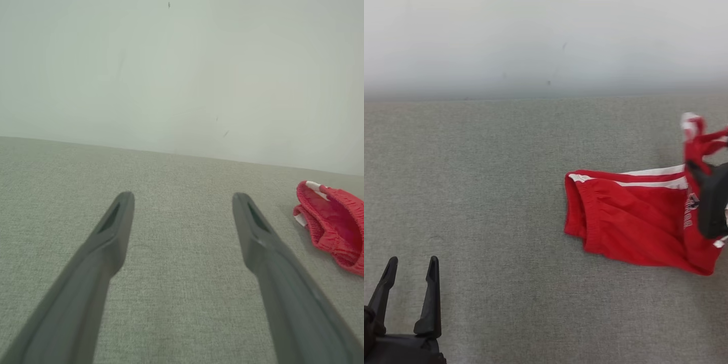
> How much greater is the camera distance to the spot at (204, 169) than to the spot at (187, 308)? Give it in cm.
21.5 cm
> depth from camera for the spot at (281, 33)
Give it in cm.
55.2 cm
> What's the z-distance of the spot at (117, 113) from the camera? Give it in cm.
58.2 cm
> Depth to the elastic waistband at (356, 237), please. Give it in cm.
24.9 cm
